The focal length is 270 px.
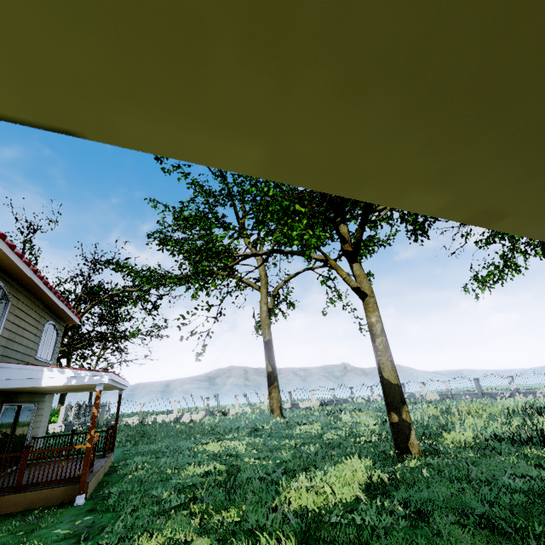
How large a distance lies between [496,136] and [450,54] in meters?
0.31

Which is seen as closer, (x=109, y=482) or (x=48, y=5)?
(x=48, y=5)

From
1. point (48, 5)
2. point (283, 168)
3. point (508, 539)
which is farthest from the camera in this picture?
point (508, 539)

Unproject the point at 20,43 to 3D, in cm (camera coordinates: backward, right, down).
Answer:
(-46, -42, -38)

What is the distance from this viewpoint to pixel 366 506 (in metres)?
5.62

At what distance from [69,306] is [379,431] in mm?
16535

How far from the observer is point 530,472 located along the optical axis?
7020 millimetres

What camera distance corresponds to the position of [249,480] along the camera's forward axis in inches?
291

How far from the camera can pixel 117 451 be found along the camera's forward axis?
1420cm

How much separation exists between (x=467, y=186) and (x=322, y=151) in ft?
1.71

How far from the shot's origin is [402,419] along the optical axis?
9484 mm

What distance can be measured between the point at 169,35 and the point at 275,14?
0.18 m

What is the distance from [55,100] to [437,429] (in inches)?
677

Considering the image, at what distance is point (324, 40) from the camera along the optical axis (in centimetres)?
48

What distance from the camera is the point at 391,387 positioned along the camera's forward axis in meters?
10.1

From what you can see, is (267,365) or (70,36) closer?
(70,36)

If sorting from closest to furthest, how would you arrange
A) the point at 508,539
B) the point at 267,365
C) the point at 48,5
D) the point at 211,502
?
1. the point at 48,5
2. the point at 508,539
3. the point at 211,502
4. the point at 267,365

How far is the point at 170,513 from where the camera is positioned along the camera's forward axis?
598 cm

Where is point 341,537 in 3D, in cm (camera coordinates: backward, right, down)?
(-459, 115, 447)

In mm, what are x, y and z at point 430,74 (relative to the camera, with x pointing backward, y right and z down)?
(-547, 317, -398)

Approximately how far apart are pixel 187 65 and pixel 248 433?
19.8m

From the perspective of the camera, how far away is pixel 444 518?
16.0ft
